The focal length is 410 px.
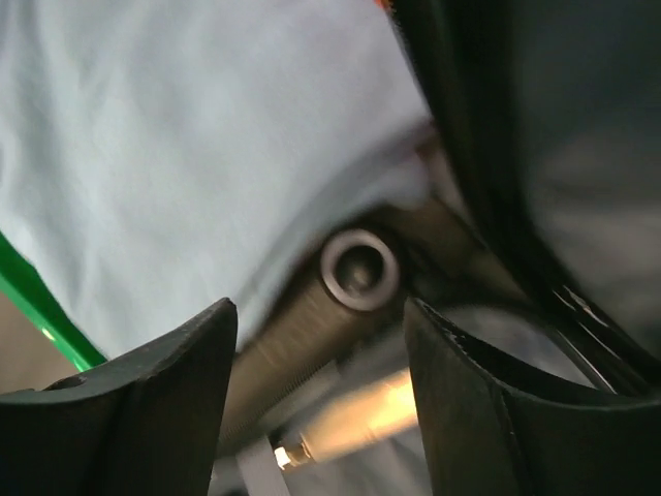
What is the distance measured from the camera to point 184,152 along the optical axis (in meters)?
0.207

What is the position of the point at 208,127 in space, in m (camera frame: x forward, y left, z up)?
(0.195, 0.059, 0.060)

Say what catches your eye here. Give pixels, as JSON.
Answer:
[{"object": "round metal tube", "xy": [358, 271]}]

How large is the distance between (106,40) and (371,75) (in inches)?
5.89

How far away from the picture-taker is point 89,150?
223 millimetres

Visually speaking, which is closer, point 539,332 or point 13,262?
point 539,332

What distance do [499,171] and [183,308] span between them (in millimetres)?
155

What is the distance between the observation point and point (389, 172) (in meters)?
0.163

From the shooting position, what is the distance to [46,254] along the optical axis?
220mm

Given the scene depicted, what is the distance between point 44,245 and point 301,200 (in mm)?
157

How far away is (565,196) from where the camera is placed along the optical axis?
180 millimetres

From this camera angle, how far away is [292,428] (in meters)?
0.202

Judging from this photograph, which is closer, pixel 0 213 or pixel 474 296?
pixel 474 296

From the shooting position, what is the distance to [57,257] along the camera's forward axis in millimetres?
220

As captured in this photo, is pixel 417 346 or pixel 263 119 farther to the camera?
pixel 263 119

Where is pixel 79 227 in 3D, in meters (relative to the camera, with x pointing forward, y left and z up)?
(0.222, 0.139, 0.013)

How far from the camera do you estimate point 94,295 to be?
0.219m

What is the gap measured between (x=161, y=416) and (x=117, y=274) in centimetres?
15.8
